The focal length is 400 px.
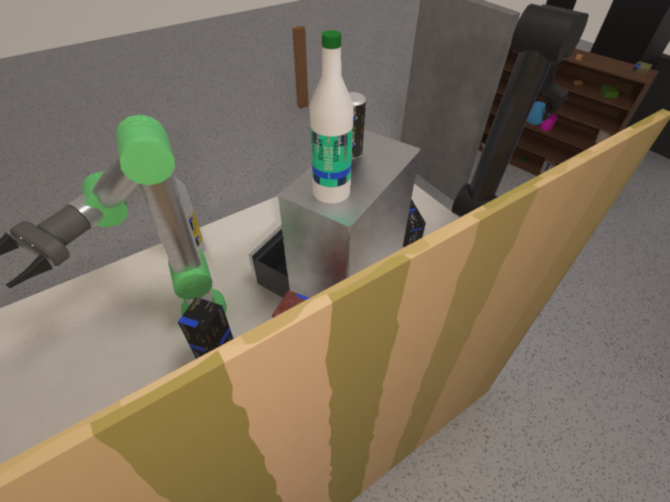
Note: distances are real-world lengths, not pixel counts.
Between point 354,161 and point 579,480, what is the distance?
4.759 feet

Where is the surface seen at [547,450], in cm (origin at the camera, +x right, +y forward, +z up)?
(80.8, 153.1, -76.0)

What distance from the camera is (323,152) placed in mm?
718

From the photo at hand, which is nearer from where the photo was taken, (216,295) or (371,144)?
(371,144)

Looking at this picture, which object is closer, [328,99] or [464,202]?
[328,99]

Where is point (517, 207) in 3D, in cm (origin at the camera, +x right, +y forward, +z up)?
(27.6, 60.9, 6.5)

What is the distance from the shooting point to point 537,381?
1719 mm

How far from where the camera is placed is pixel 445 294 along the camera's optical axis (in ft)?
2.175

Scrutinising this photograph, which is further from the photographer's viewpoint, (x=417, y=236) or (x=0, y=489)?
(x=417, y=236)

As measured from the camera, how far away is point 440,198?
254.8 centimetres

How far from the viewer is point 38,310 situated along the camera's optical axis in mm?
1102

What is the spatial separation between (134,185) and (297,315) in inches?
21.24

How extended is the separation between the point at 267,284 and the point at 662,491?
159.4 cm

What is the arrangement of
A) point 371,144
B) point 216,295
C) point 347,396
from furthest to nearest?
point 216,295, point 371,144, point 347,396

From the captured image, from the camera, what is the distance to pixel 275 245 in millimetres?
1136

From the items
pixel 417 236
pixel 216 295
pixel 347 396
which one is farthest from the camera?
pixel 417 236

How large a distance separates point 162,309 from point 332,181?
653 mm

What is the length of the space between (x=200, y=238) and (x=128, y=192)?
399 millimetres

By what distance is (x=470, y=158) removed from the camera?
7.483 ft

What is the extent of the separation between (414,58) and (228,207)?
1403 mm

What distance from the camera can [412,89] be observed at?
242.3 centimetres

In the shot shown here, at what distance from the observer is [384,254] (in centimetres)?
104.3

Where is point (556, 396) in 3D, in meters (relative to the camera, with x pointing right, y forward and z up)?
(0.923, 1.677, -0.606)
